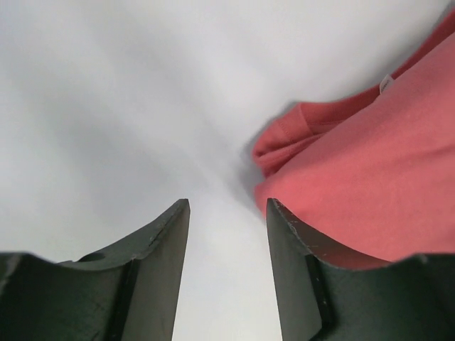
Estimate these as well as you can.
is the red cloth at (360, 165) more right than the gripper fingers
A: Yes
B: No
A
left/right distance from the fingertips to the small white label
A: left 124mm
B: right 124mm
B
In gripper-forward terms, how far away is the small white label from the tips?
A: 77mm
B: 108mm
B
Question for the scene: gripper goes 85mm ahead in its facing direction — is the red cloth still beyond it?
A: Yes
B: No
B
